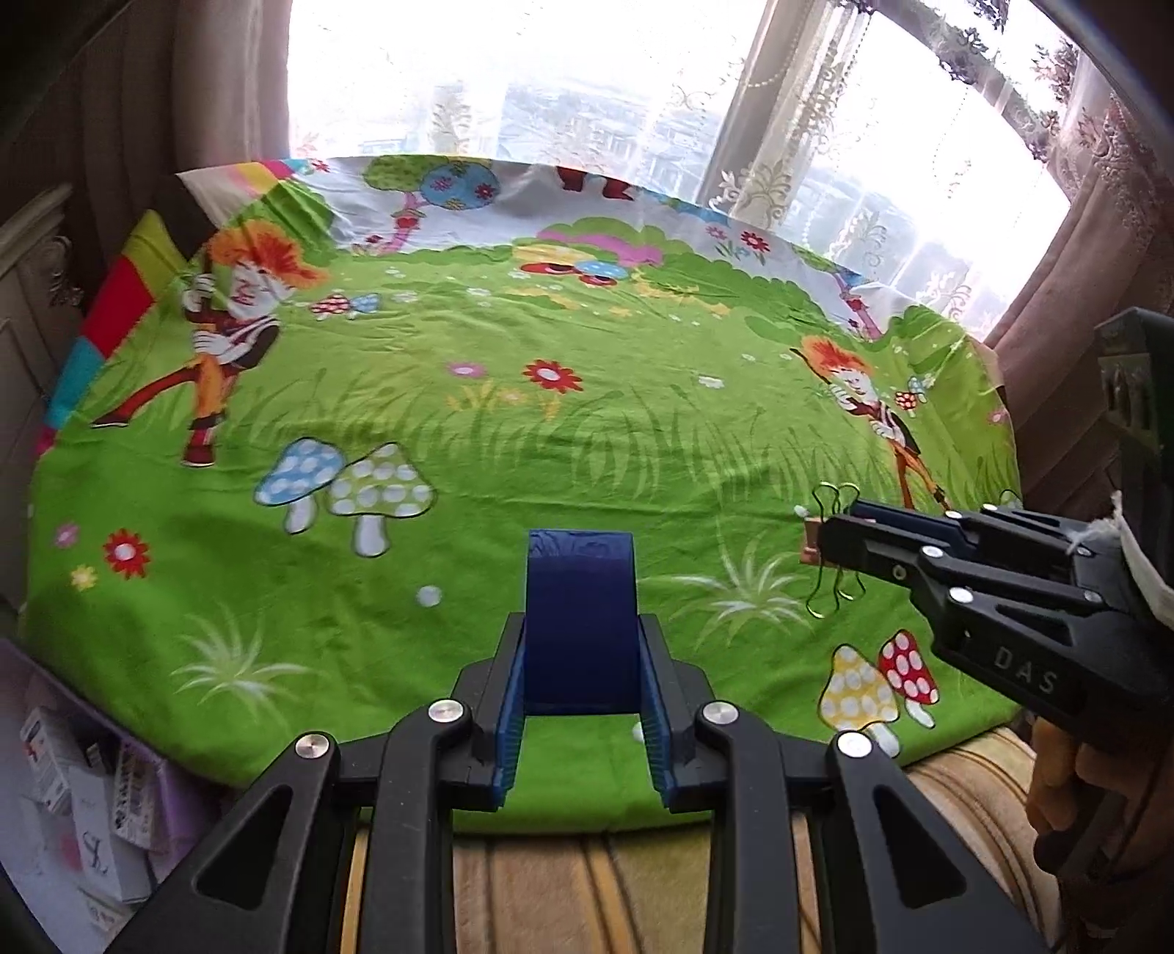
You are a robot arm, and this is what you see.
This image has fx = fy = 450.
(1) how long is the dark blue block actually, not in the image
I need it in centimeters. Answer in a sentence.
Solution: It's about 4.7 centimeters long.
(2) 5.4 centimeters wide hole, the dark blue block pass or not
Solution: Yep.
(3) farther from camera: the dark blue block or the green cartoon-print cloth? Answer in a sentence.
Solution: It's the green cartoon-print cloth.
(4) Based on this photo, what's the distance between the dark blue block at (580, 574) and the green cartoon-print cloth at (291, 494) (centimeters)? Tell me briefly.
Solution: Somewhere around 17.8 centimeters.
